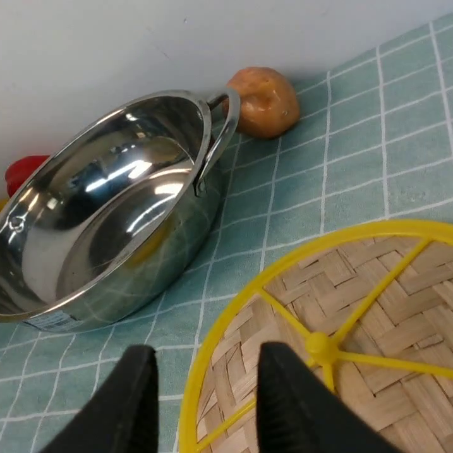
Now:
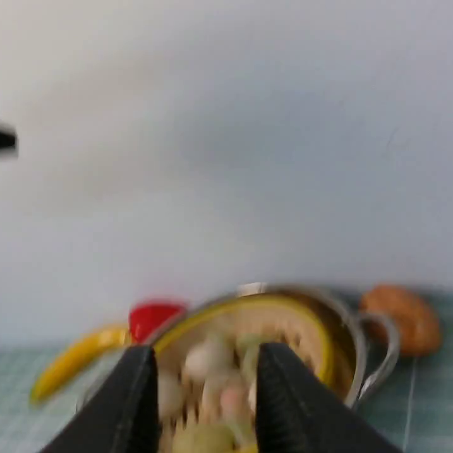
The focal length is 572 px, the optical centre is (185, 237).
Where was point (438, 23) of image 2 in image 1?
out of view
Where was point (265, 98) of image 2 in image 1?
out of view
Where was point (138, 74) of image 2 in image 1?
out of view
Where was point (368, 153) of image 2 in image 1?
out of view
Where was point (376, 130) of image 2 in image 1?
out of view
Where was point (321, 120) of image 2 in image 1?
out of view
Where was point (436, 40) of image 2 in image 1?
out of view
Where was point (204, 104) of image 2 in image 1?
out of view
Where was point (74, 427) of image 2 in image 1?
on the gripper
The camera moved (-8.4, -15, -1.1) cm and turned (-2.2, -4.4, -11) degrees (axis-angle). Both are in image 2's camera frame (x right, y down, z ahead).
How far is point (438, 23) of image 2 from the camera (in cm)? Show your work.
Match in image 1: out of view, so can't triangulate
Estimated depth ≈ 42.3 cm
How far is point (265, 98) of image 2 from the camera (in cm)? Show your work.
Match in image 1: out of view, so can't triangulate
Estimated depth ≈ 50.1 cm
